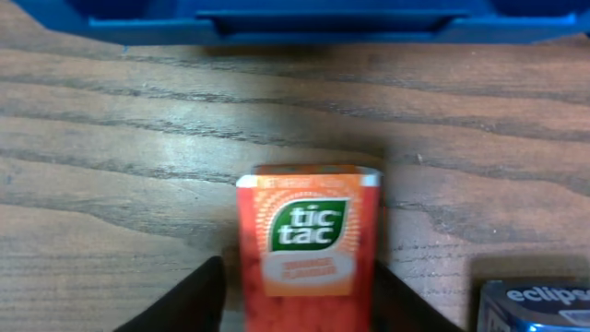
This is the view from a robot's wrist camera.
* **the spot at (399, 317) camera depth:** 0.06 meters
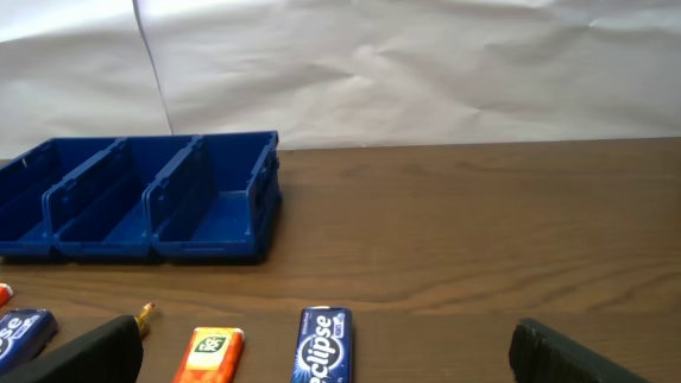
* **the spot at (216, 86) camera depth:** 0.57 meters
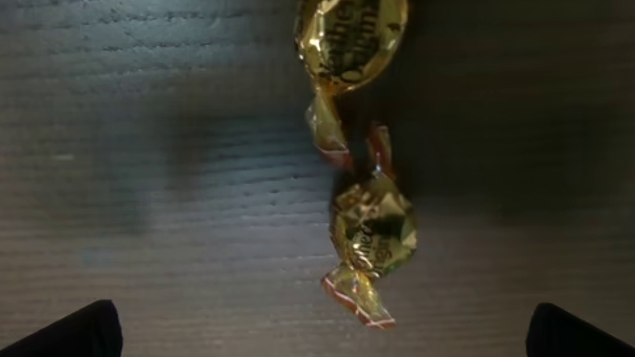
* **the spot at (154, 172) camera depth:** 0.11 meters
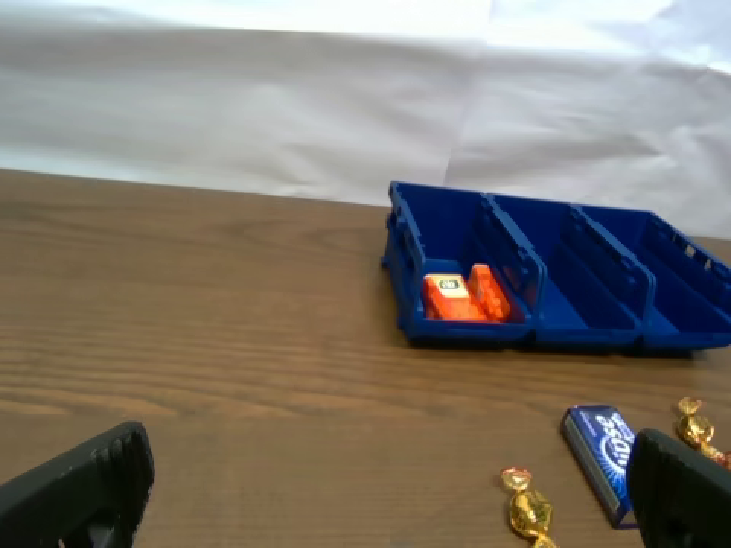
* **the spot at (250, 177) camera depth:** 0.59 meters
